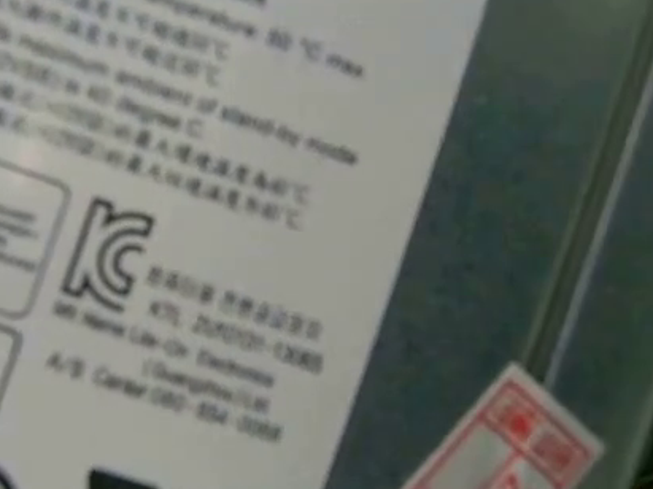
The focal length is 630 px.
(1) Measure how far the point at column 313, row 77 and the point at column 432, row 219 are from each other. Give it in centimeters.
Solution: 1 centimeter
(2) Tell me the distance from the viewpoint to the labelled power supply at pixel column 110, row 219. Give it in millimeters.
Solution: 31 millimeters
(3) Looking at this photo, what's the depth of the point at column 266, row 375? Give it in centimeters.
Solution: 3 centimeters
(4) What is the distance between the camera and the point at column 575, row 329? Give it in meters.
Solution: 0.03 meters
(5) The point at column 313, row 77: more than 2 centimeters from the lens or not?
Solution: yep
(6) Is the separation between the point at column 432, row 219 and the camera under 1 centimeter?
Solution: nope
